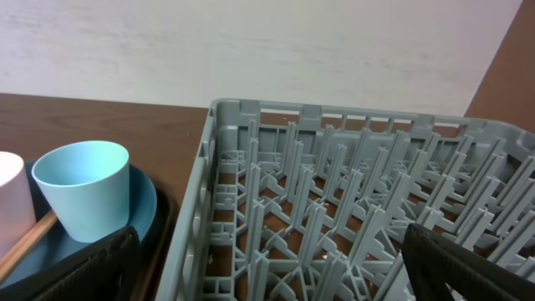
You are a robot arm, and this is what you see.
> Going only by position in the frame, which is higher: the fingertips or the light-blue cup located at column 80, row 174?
the light-blue cup located at column 80, row 174
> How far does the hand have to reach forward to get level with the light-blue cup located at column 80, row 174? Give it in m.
roughly 0.169 m
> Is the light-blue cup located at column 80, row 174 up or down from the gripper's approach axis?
down
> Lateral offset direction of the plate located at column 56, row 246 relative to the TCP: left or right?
left
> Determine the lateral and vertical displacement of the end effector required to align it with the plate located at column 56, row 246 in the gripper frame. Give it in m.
left 0.206 m and down 0.125 m
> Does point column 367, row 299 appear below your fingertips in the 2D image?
yes
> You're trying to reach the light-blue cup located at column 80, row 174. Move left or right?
left
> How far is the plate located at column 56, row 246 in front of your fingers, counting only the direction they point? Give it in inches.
roughly 5.0 in
